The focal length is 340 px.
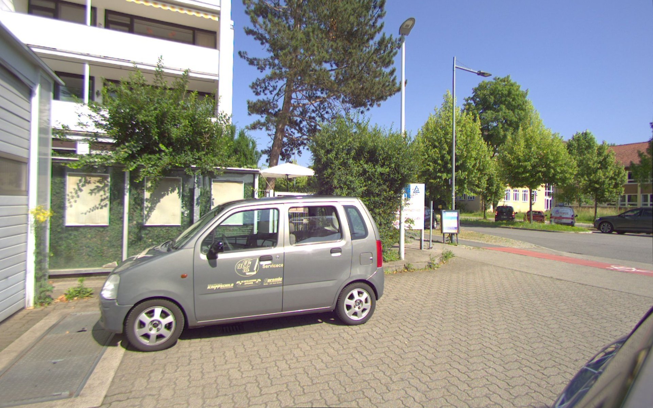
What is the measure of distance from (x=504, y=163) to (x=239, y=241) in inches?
948

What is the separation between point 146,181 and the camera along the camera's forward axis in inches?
216

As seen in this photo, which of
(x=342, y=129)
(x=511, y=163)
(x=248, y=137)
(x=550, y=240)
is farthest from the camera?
(x=511, y=163)

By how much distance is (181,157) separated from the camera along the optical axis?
6.04m

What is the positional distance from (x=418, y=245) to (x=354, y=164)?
4.64m

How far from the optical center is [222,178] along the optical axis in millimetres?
6648

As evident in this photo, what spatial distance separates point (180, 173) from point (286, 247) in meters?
2.61

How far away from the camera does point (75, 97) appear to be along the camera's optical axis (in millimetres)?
5588

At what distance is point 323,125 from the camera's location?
7.26 meters

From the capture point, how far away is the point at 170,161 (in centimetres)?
584

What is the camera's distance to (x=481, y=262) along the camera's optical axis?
8.67 metres

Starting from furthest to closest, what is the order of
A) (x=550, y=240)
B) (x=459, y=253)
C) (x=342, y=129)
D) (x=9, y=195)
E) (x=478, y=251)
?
1. (x=550, y=240)
2. (x=478, y=251)
3. (x=459, y=253)
4. (x=342, y=129)
5. (x=9, y=195)

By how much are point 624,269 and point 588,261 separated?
1404mm

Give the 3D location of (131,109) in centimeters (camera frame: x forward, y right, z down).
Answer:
(580, -327, -149)

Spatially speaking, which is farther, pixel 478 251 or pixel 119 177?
pixel 478 251

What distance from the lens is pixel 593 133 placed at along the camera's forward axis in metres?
48.6

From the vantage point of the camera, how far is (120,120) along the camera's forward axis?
18.8 ft

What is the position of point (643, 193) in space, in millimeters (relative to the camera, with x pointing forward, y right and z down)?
(52398, 49880, -948)

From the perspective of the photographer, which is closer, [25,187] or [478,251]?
[25,187]

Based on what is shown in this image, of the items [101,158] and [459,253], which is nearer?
[101,158]

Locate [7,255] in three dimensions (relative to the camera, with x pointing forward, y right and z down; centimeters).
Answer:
(422, -393, 66)

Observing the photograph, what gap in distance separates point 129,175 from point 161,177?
510mm

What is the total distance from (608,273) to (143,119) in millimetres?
10280
